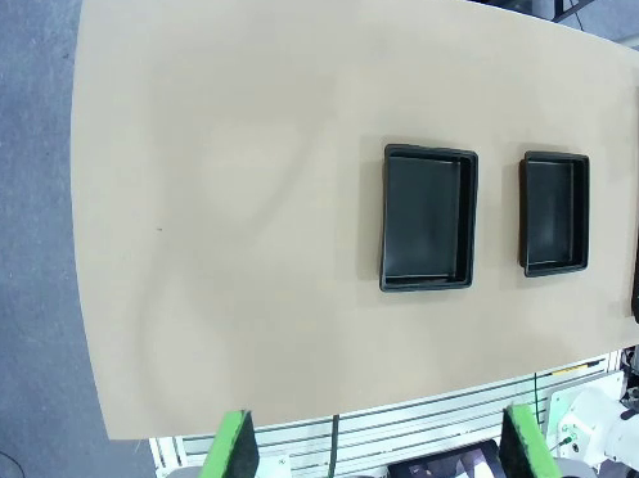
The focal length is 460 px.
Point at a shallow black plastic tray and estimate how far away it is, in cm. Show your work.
Pixel: (431, 183)
Edges: (426, 290), (431, 148)
Size in pixels = √((431 - 426)² + (290 - 148)²) = 142 px
Actual size ≈ 18.9 cm
Depth = focal length × actual size / size in pixels = 460 × 18.9 / 142 = 61.2 cm
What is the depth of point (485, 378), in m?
0.72
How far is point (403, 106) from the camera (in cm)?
59.2
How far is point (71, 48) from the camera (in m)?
1.08
